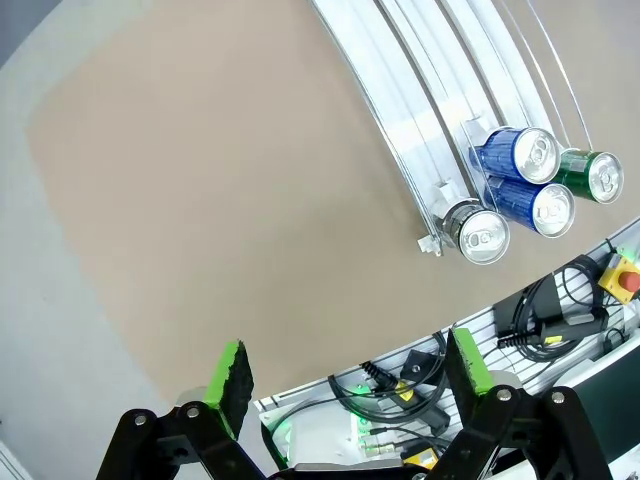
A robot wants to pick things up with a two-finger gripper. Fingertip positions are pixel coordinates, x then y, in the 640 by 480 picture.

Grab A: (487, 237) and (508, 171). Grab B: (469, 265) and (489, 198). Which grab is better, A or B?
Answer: B

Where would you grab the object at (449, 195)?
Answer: [[471, 190], [476, 267]]

